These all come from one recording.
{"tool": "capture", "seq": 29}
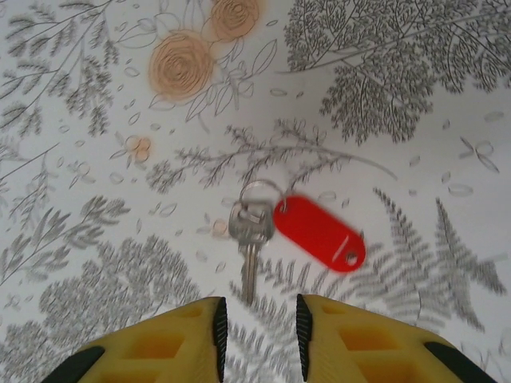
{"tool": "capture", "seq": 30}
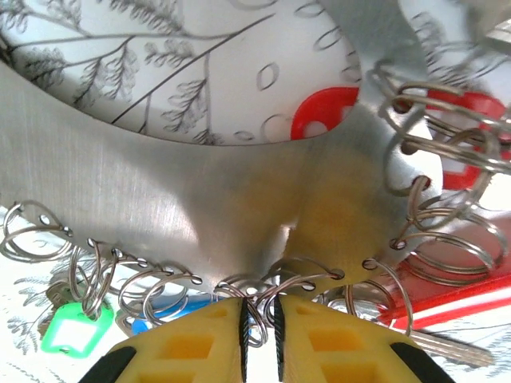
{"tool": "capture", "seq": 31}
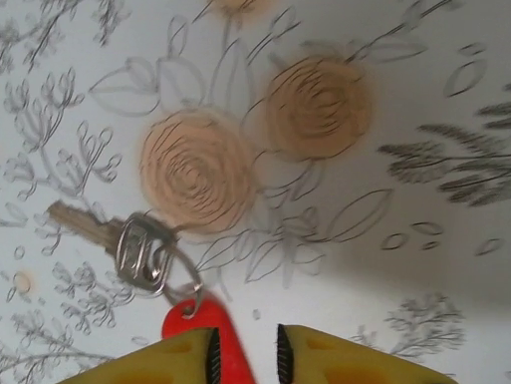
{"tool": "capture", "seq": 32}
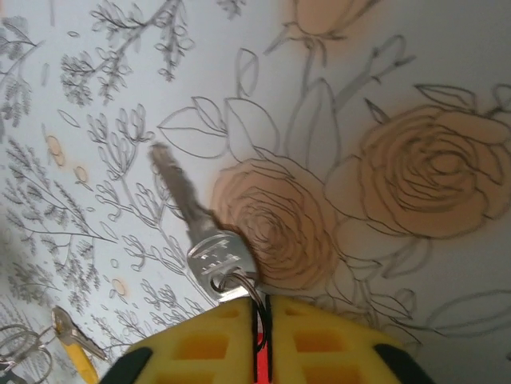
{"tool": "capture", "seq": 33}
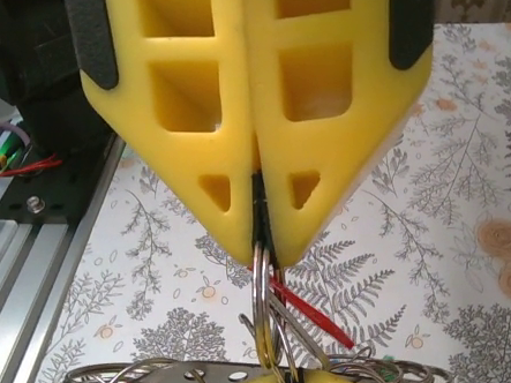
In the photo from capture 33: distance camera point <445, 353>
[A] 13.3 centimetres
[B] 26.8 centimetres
B
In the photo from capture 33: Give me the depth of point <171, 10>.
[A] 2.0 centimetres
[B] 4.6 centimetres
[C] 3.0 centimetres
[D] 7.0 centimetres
D
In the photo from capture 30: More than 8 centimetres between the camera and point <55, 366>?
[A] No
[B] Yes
B
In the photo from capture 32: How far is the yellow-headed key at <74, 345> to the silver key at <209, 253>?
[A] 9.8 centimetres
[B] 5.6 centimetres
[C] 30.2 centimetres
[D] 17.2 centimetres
D
